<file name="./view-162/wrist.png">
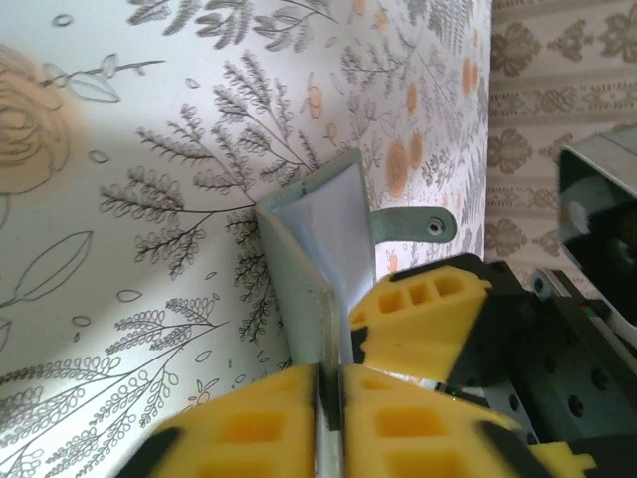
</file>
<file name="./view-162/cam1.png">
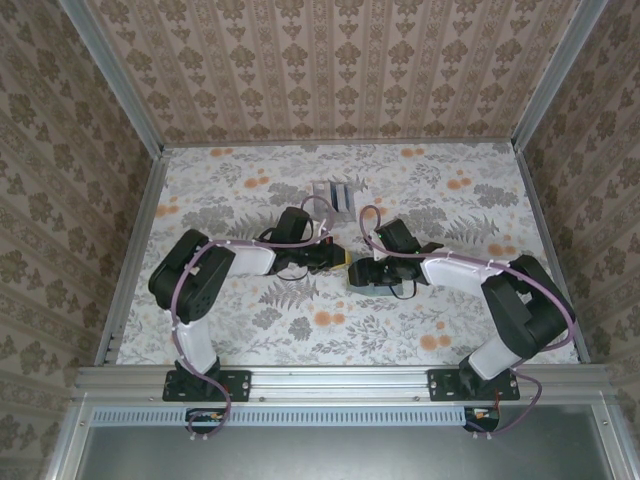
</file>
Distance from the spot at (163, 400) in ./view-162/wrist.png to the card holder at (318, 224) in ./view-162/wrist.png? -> Estimated: 0.088 m.
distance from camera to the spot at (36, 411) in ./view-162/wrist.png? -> That's 0.088 m.
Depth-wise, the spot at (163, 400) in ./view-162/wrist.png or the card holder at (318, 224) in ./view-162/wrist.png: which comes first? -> Pretty sure it's the spot at (163, 400) in ./view-162/wrist.png.
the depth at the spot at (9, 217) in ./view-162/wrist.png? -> It's roughly 0.080 m from the lens.
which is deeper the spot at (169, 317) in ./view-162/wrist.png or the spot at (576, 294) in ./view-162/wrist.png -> It's the spot at (576, 294) in ./view-162/wrist.png.
